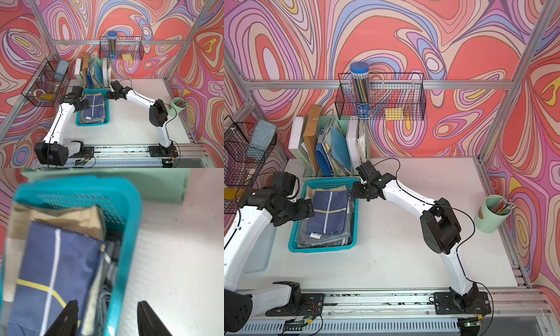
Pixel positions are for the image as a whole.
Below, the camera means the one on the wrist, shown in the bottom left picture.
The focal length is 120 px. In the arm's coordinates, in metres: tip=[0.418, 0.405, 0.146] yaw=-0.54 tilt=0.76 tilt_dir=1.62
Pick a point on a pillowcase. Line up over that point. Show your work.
Pillowcase: pixel (56, 263)
Spot straight below the gripper: (126, 296)
Offset right in the picture ≈ -0.134 m
Offset up in the picture ≈ 0.031 m
Picture right, in the arm's axes = (cos(yaw), sin(yaw)) = (cos(-0.54), sin(-0.54)) = (0.858, -0.514)
Picture up, in the arm's axes = (-sin(yaw), cos(yaw)) = (0.514, 0.858)
Move = offset right × picture right + offset up × picture up = -0.134 × (0.858, -0.514) + 0.031 × (0.514, 0.858) = (-0.099, 0.095) m
New position = tip + move = (0.418, 0.405) + (-0.099, 0.095) = (0.319, 0.500) m
Distance to move = √((-0.099)² + 0.095²) = 0.137 m
Lined up already (within 0.02 m)? 0.137 ≥ 0.02, so no
